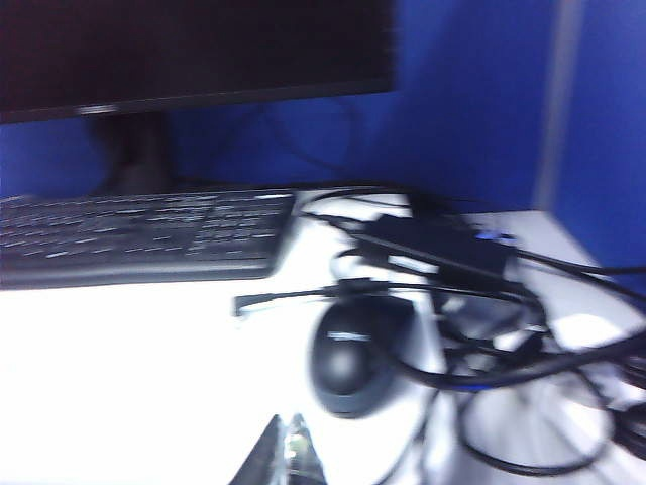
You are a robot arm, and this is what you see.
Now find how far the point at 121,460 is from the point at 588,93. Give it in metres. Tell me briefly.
Around 0.520 metres.

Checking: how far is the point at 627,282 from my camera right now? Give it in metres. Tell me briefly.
Maybe 0.418 metres.

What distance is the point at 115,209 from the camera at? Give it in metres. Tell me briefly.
Maybe 0.506 metres.

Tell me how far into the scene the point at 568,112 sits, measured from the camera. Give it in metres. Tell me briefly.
Looks like 0.530 metres.

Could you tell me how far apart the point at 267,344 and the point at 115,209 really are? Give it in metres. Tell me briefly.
0.291 metres or so.

